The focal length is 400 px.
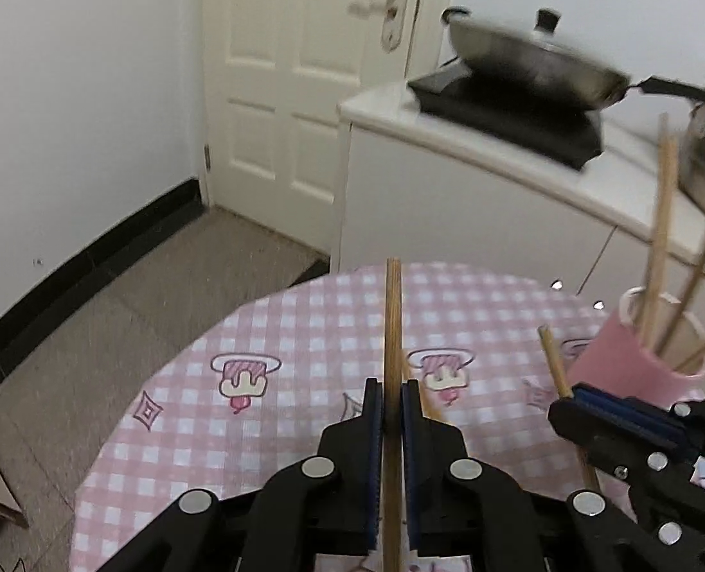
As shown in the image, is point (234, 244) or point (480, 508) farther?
point (234, 244)

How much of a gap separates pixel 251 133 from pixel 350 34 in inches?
21.57

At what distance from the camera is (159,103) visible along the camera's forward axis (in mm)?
1263

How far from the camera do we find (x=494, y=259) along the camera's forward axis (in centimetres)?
52.2

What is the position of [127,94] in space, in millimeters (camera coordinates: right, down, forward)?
(-812, -673, 1125)

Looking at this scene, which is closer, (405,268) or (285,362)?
(285,362)

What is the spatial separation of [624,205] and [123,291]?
1456 millimetres

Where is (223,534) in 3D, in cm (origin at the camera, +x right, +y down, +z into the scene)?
(-2.7, 4.8, 6.4)

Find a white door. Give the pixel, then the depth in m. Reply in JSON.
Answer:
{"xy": [312, 58], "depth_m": 1.021}

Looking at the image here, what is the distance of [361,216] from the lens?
1.998 ft

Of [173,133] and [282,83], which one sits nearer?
[282,83]

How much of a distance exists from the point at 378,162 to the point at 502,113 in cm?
18.2

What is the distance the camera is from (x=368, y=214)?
60.0 centimetres

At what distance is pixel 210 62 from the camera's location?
1213mm

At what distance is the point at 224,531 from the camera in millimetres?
65

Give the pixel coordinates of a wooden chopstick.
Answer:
(392,320)

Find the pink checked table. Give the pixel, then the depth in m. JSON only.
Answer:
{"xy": [286, 333], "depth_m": 0.314}

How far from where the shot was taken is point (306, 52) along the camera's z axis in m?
1.018

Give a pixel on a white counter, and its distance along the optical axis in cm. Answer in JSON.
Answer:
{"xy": [518, 153], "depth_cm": 45.9}

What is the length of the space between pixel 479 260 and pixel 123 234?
1.398 m

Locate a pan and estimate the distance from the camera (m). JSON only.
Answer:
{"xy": [531, 65], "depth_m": 0.440}

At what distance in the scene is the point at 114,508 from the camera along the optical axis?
19.5cm
